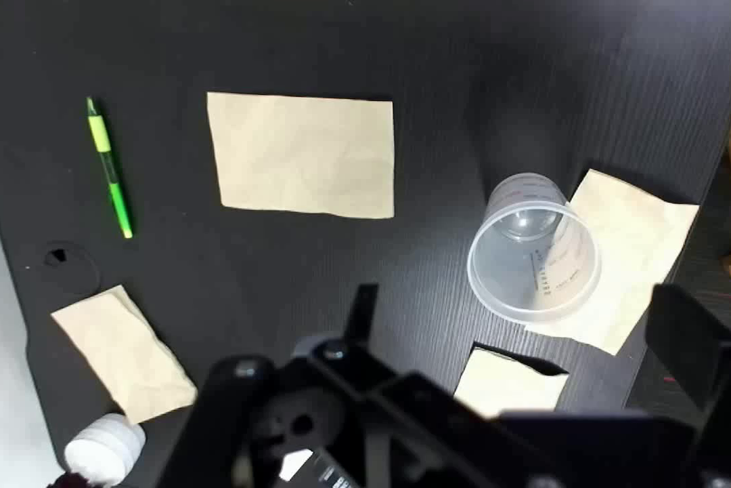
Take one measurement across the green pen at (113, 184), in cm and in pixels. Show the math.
Actual size ≈ 14.0 cm
Edges: (89, 97), (129, 238)
Apparent size = √((129 − 89)² + (238 − 97)²) = 147 px
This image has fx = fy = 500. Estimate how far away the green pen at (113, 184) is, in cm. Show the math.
Distance = focal length × actual size ÷ apparent size = 500 × 14.0 ÷ 147 = 47.6 cm
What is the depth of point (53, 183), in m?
0.505
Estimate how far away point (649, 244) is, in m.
0.446
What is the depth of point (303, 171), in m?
0.460
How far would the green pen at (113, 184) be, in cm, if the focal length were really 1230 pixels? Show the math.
Distance = focal length × actual size ÷ apparent size = 1230 × 14.0 ÷ 147 = 117.1 cm
